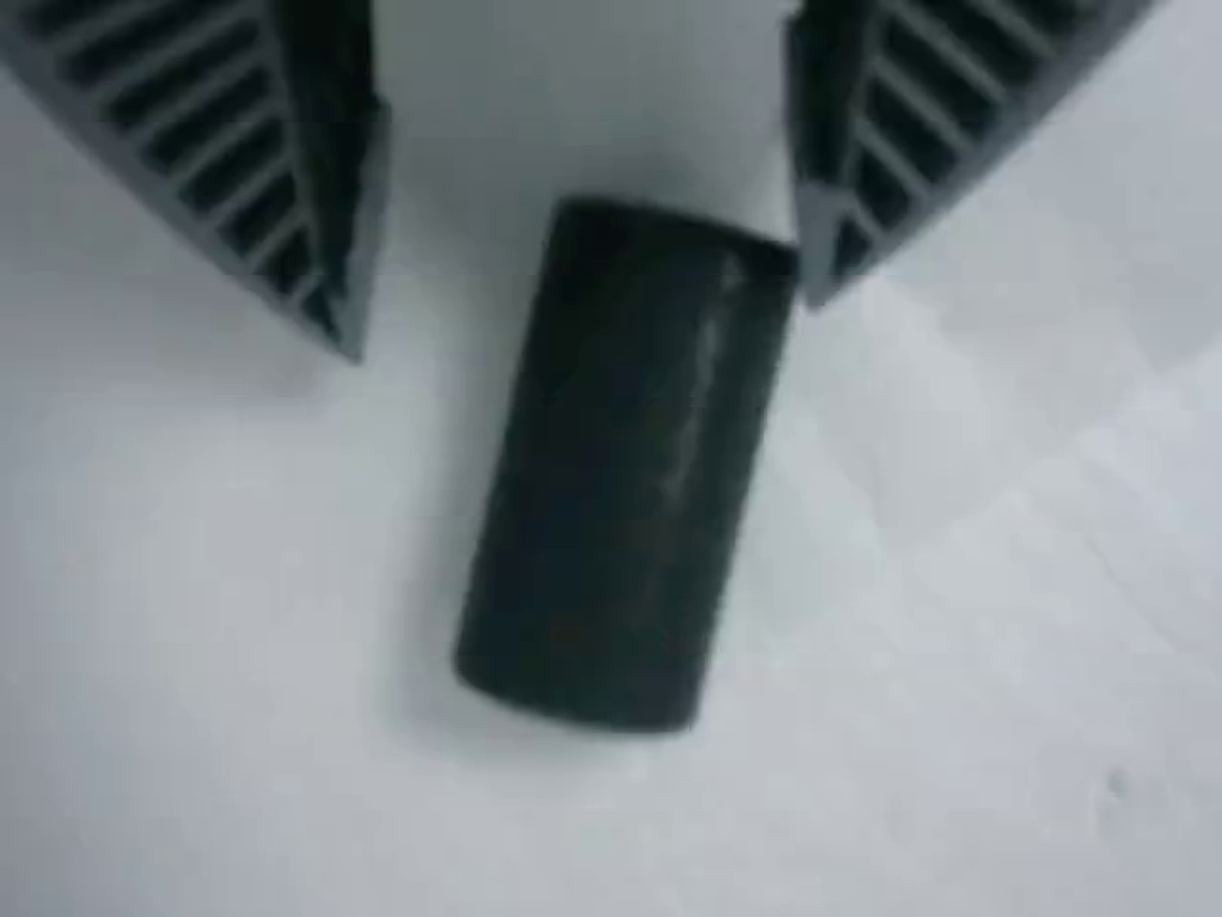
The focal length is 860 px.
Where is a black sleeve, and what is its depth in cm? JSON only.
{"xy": [623, 478], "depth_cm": 11.0}
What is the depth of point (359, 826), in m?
0.137
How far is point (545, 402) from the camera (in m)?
0.115
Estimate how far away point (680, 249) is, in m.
0.110
